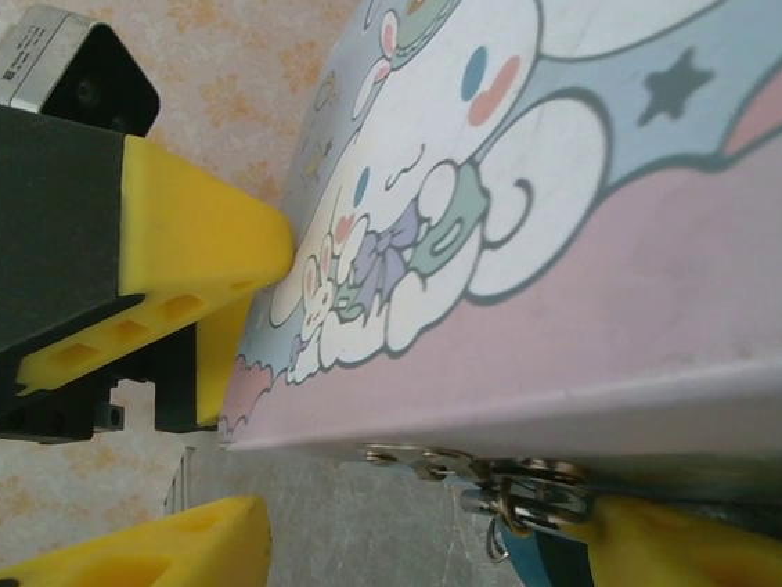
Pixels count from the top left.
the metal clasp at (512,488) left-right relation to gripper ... right
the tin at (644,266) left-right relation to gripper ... right
